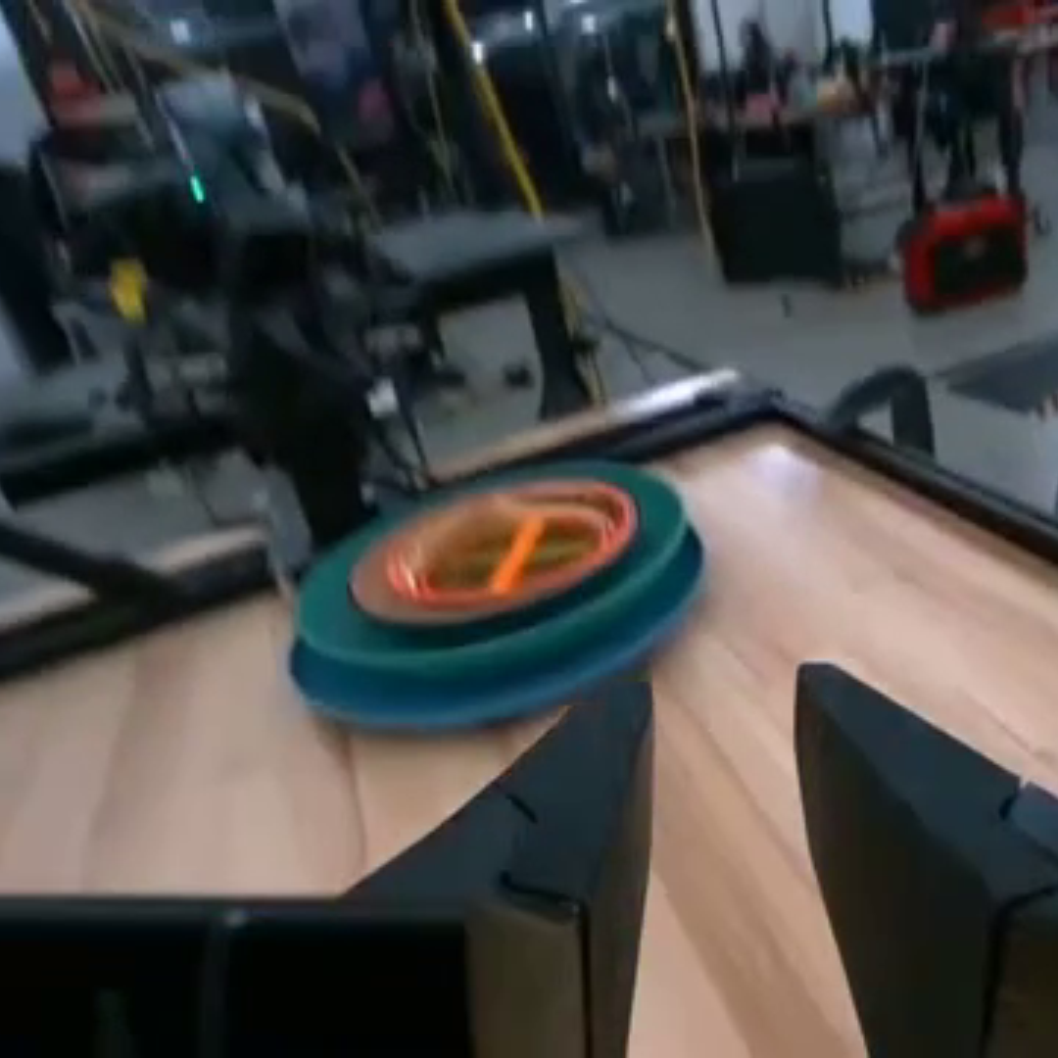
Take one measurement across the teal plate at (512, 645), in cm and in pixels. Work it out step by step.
Real size ≈ 23.5 cm
Edges: (297, 635), (687, 523)
Size in pixels = √((687 - 297)² + (635 - 523)²) = 406 px
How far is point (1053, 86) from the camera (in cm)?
490.1
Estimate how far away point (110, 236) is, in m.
0.546
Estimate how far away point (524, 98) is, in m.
5.005
